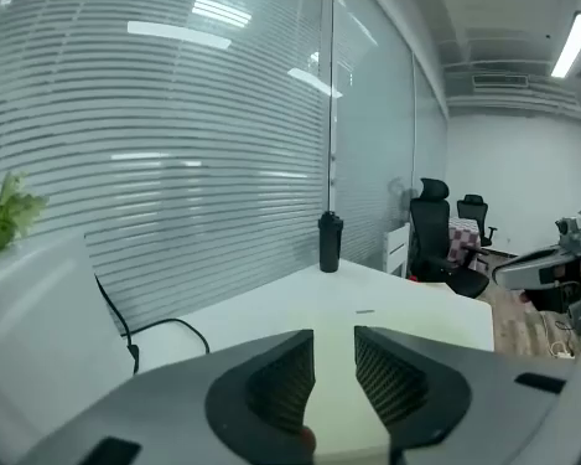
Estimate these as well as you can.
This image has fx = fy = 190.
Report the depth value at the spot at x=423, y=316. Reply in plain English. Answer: The spot at x=423, y=316 appears at a camera distance of 35.5 cm.
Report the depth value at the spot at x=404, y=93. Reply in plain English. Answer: The spot at x=404, y=93 appears at a camera distance of 104.0 cm.
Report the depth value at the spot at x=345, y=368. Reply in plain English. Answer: The spot at x=345, y=368 appears at a camera distance of 26.9 cm.
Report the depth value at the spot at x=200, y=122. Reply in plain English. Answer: The spot at x=200, y=122 appears at a camera distance of 40.7 cm.
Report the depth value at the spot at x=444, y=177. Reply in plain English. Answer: The spot at x=444, y=177 appears at a camera distance of 238.1 cm.
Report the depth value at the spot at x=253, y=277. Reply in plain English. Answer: The spot at x=253, y=277 appears at a camera distance of 56.0 cm.
